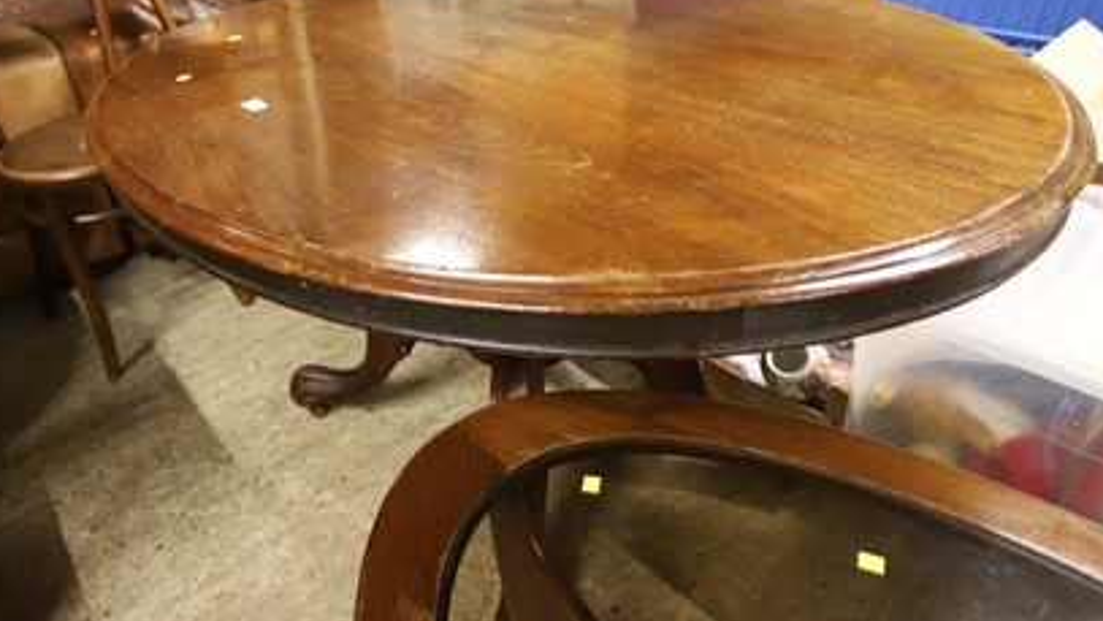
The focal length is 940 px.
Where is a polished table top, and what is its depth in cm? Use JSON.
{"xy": [592, 155], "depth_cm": 100.9}
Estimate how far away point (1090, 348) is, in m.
1.135
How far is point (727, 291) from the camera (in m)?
0.820
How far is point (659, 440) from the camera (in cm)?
98.2
